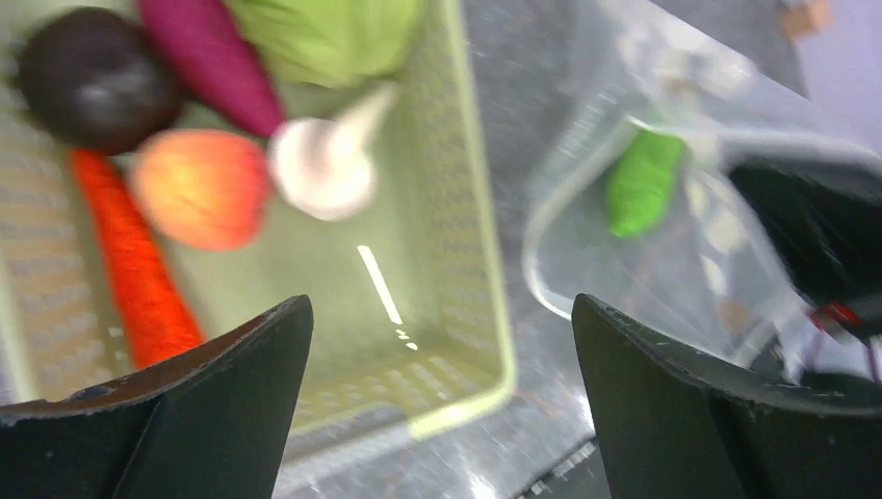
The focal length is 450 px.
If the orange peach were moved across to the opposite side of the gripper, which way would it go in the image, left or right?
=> right
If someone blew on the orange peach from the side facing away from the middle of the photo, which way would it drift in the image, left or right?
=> right
